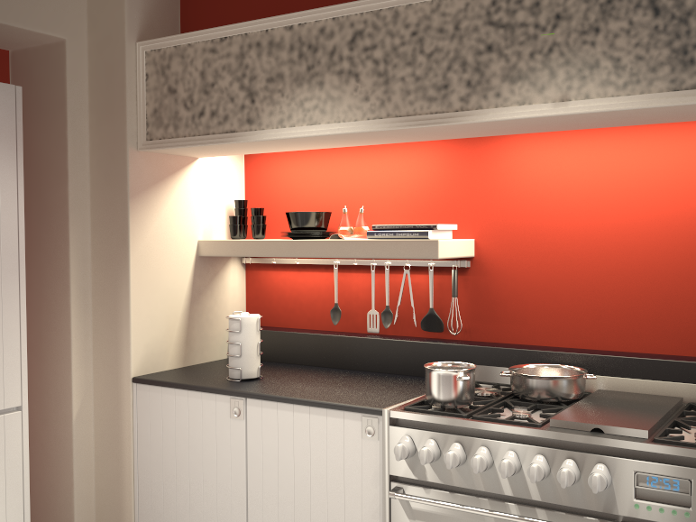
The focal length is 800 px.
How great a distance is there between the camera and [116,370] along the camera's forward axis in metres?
3.80

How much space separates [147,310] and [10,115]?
3.63 feet

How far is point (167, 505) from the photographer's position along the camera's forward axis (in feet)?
12.0

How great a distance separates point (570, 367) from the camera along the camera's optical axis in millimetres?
3277

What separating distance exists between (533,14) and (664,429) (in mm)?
1464

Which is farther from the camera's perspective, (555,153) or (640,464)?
(555,153)

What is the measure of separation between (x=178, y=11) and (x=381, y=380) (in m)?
2.07

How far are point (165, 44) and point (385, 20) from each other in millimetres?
1155

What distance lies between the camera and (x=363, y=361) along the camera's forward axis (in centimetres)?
386

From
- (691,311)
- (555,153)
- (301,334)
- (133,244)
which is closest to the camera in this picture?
(691,311)

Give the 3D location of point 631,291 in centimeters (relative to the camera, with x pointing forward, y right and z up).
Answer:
(331, 118, -13)

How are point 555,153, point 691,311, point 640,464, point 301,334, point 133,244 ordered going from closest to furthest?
point 640,464, point 691,311, point 555,153, point 133,244, point 301,334

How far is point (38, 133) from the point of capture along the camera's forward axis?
3.88 m

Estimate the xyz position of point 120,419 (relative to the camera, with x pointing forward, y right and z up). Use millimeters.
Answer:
(3800, -1076, -751)

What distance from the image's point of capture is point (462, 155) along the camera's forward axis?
146 inches

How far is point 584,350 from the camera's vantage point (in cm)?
338

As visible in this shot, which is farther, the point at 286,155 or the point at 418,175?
the point at 286,155

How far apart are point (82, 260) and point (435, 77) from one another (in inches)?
76.7

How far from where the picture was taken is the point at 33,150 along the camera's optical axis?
390cm

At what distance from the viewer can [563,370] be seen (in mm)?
3297

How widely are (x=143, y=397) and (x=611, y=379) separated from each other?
2080 millimetres

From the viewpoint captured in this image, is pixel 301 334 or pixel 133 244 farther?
pixel 301 334

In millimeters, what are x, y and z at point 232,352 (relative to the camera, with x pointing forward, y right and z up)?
(3627, -524, -416)
